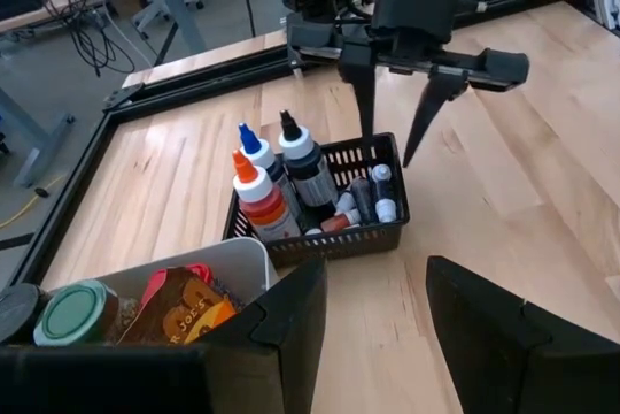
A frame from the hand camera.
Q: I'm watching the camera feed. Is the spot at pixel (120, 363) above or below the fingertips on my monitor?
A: Below
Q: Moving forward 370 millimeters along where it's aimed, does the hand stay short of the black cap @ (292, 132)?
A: No
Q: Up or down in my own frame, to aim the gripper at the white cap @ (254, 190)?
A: Down
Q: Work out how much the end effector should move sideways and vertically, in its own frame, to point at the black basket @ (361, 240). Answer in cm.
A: 0.2 centimeters right, 7.2 centimeters down
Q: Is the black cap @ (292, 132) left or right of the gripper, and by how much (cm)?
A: 5.4 centimeters left
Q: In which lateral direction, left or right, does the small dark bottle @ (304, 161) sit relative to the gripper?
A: Left
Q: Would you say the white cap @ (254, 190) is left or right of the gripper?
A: Left
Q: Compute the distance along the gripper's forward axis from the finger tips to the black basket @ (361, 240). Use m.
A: 0.182 meters
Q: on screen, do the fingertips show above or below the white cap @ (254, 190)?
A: Below
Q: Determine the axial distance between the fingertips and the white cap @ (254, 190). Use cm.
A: 17.4 centimeters
